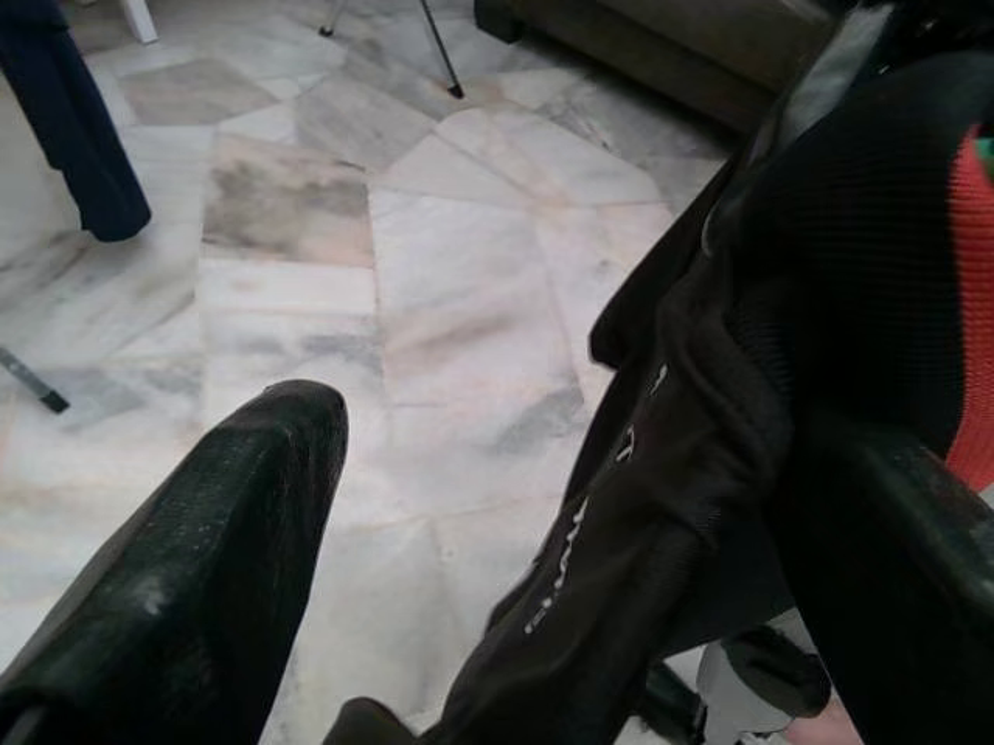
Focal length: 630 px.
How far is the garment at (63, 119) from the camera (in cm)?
89.2
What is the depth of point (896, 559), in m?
0.07
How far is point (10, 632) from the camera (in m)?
0.74
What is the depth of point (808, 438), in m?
0.08
